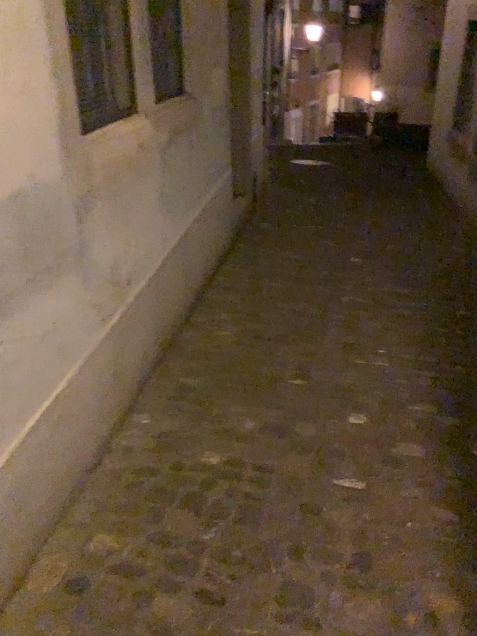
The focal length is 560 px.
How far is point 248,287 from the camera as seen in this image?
12.0 ft

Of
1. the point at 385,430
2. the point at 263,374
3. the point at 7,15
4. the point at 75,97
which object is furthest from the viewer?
the point at 263,374

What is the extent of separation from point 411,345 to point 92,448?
1.68 metres

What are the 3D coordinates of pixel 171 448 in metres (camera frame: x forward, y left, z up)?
(2.07, 0.25, -0.48)

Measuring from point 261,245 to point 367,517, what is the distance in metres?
3.10

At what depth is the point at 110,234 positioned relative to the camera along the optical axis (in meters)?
2.03

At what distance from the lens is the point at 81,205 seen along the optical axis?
1.76 meters

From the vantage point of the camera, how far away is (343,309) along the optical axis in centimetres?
333

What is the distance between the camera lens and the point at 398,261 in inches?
164

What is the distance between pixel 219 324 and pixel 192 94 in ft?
4.31

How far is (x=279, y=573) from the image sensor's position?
1573 millimetres

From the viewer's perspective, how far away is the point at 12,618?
55.4 inches

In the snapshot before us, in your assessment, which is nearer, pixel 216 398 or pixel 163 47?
pixel 216 398

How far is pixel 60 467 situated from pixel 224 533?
536mm

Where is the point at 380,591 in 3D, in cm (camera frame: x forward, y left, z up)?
(151, -38, -73)

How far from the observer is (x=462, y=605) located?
1457 millimetres

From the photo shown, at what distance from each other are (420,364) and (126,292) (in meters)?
1.42

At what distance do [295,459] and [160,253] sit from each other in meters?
1.17

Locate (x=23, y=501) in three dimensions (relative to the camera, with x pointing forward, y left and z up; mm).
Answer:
(1497, 572, -488)

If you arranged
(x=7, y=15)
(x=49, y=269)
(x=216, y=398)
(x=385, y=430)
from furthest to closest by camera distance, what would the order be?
(x=216, y=398) → (x=385, y=430) → (x=49, y=269) → (x=7, y=15)

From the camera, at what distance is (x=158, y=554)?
5.30 ft

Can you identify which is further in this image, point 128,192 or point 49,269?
point 128,192
